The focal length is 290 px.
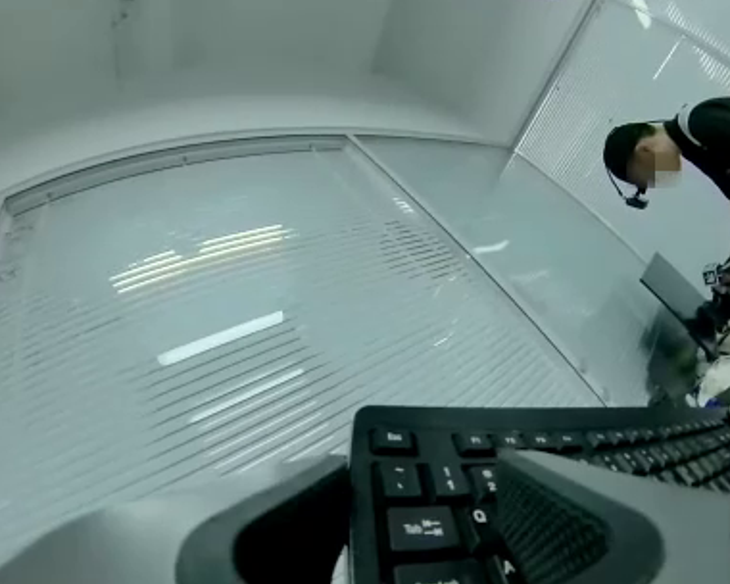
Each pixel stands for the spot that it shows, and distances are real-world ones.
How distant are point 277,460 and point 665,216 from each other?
6.379 feet

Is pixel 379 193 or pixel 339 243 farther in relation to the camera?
pixel 379 193

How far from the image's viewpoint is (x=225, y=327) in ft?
1.664

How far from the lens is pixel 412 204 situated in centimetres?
89.5

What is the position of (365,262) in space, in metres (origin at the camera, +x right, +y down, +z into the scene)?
(0.001, -0.070, 0.682)

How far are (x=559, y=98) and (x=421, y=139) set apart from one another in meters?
1.009

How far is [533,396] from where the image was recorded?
512 mm

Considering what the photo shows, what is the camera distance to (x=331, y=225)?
74.9 cm

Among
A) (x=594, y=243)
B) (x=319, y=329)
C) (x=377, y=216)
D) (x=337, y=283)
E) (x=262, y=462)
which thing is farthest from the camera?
(x=594, y=243)

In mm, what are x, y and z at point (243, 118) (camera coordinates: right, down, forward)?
(-480, -658, 1023)

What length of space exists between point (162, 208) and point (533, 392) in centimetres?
98.1

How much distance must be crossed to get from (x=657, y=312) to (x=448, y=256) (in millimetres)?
1039

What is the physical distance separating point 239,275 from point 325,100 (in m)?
1.150

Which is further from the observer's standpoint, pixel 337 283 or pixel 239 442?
pixel 337 283

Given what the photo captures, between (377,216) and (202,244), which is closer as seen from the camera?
(202,244)

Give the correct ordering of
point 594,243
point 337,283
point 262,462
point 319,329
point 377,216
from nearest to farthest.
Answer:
point 262,462 < point 319,329 < point 337,283 < point 377,216 < point 594,243

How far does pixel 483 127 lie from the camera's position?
1729mm

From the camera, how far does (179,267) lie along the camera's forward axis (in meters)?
0.572

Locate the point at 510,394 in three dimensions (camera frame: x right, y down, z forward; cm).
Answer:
(28.7, 20.7, 50.9)

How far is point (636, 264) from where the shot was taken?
1111 mm

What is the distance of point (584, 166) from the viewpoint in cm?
134.4

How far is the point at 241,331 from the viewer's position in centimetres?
50.9

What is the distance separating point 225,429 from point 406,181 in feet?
2.915
